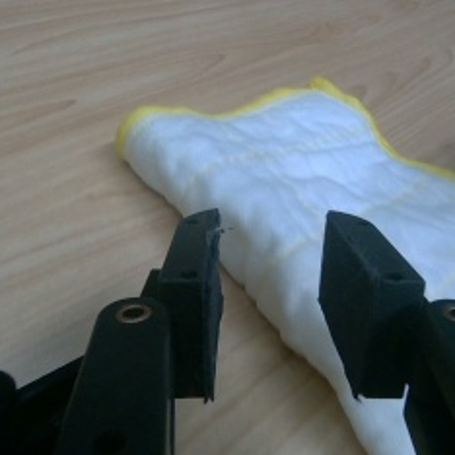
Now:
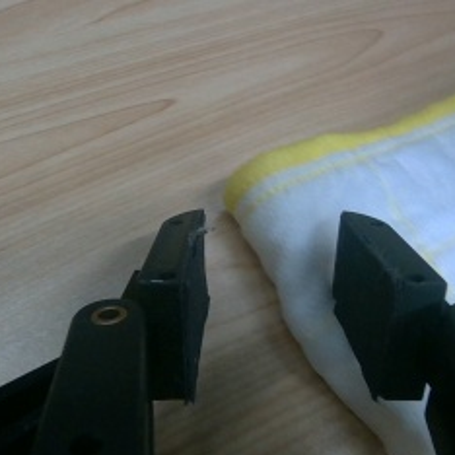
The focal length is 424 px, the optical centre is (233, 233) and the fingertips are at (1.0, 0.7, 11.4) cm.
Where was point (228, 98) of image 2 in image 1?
[114, 98]
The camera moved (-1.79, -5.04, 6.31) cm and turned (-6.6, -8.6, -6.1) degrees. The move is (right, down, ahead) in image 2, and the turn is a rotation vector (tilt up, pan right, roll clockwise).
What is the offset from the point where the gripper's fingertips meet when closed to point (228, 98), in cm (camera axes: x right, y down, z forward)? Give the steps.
In image 1: (114, 98)
Lens distortion: small
Without the rotation = (114, 98) rotated by (6.6, 8.6, 6.1) degrees = (194, 38)
Parallax in y = 38 − 98 = -60 px
Pixels from centre = 38 − 233 = -195 px
Depth = (focal length × move down − pixels from centre × move ahead) / parallax = (424 × (-5.04) − (-195) × 6.31) / (-60) = (-2136.96 − (-1230.45)) / (-60) = -906.51 / (-60) = 15.1 cm
Right of the camera = (x − centre x) × depth / focal length = (228 − 233) × 15.1 / 424 = -0.2 cm
Down from the camera = (y − centre y) × depth / focal length = (98 − 233) × 15.1 / 424 = -4.8 cm
From the fingertips = (right, down, depth) − fingertips = (-0.2, -4.8, 15.1) − (1.0, 0.7, 11.4) = (-1.2, -5.5, 3.7) cm
Would the fingertips close on that exact spot? no
